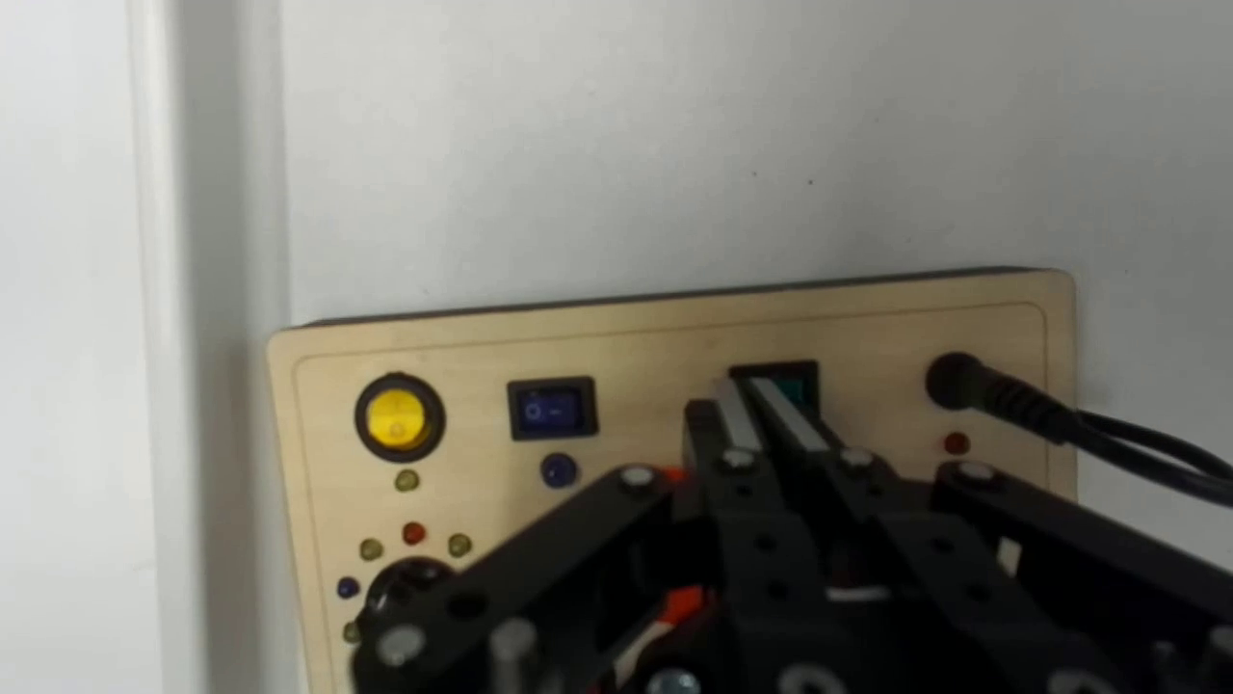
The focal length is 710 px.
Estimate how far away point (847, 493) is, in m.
0.121
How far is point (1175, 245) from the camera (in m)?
0.182
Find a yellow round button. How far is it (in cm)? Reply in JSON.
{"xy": [400, 427], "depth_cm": 17.0}
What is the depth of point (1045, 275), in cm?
15.8
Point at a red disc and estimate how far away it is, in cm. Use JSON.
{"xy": [412, 531], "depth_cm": 17.2}
